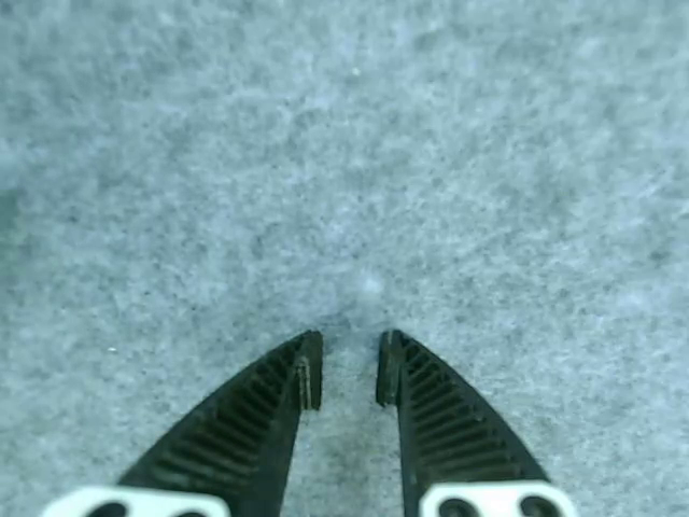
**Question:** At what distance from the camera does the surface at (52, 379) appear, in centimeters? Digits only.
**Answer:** 13

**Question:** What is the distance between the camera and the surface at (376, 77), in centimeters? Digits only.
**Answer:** 10

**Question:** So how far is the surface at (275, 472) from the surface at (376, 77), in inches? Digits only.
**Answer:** 3

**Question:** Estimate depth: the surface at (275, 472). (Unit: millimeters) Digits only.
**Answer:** 89

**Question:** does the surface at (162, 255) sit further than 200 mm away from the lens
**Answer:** No.

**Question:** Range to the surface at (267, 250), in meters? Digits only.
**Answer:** 0.11

